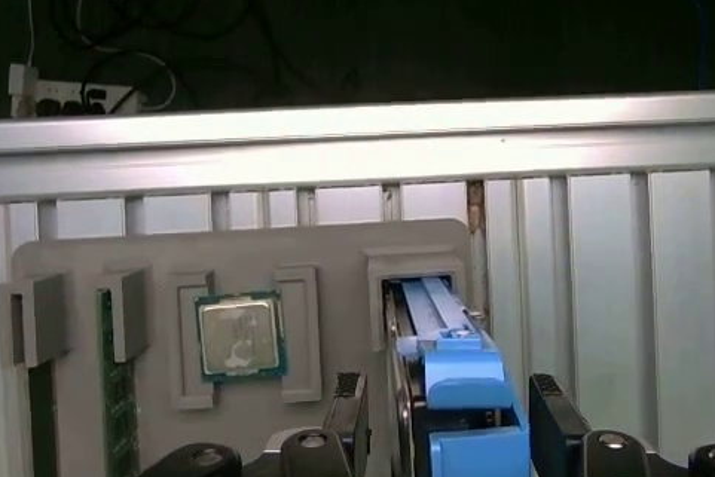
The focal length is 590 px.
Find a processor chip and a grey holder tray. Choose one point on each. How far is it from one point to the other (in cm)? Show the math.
Processor chip: at (240, 336), depth ≈ 25.3 cm
Grey holder tray: at (147, 266), depth ≈ 26.1 cm
Offset in the image plane ≈ 5.2 cm
Depth offset = 26.1 − 25.3 = 0.8 cm
Total distance = √(offset in the image plane² + depth offset²) = √(5.2² + 0.8²) = 5.3 cm
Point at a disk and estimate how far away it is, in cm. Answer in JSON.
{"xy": [460, 379], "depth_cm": 12.5}
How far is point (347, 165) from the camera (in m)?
0.28
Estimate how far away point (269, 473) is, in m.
0.10
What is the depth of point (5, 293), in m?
0.24
